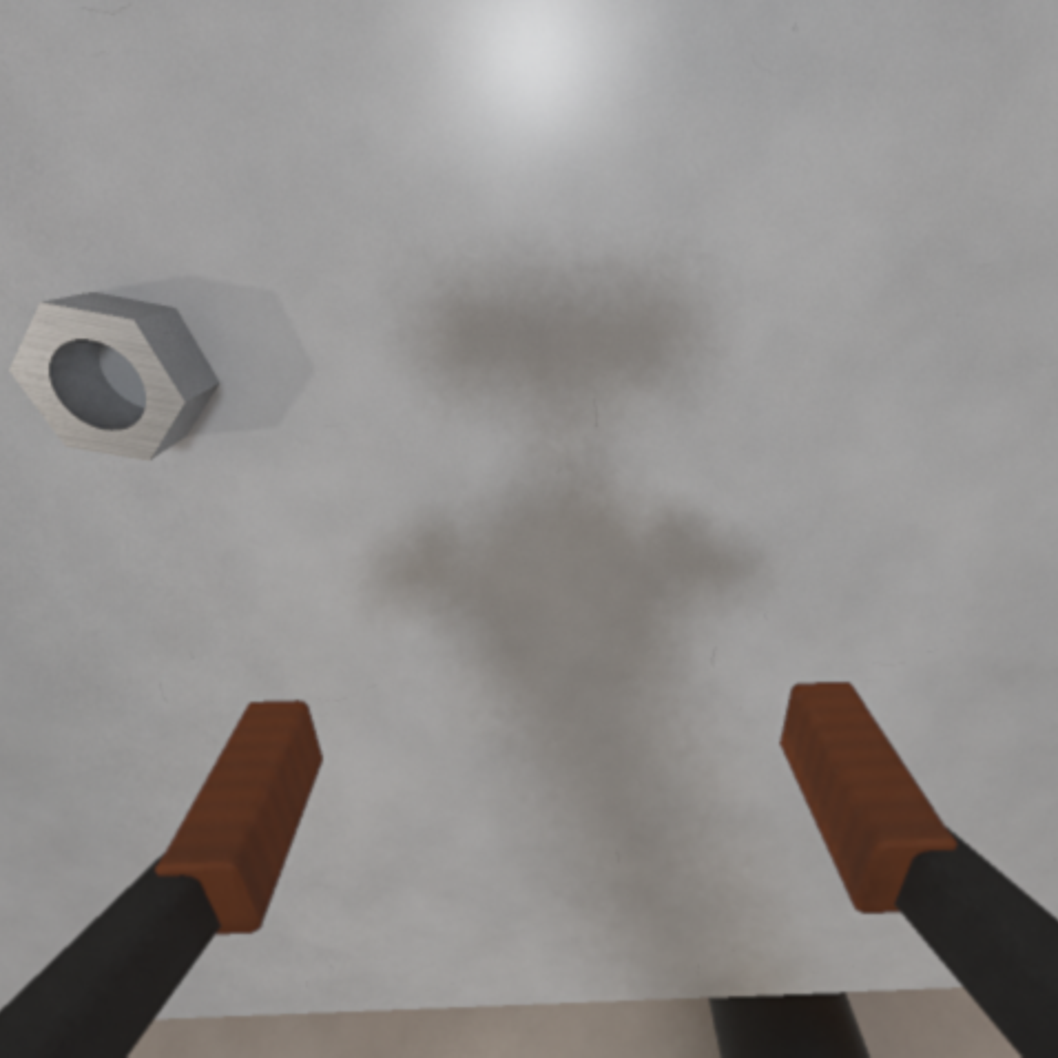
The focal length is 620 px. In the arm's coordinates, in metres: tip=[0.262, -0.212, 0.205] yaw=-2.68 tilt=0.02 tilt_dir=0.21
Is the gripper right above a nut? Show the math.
Nut: pixel (85, 386)
Going straight down, the gripper lands at: (547, 443)
Gap right in the picture ~ -0.130 m
Gap up in the picture ~ 0.023 m
Picture right, in the arm's axes = (cos(yaw), sin(yaw)) = (cos(-2.68), sin(-2.68)) = (-0.895, -0.445)
Picture up, in the arm's axes = (-sin(yaw), cos(yaw)) = (0.445, -0.895)
Move = gap right * picture right + gap up * picture up = -0.130 * (-0.895, -0.445) + 0.023 * (0.445, -0.895) = (0.127, 0.037) m
Target = tip + move = (0.262, -0.212) + (0.127, 0.037) = (0.389, -0.175) m
Length of the move = sqrt(0.127**2 + 0.037**2) = 0.132 m
Lined up (within 0.02 m)? 0.132 >= 0.02, so no
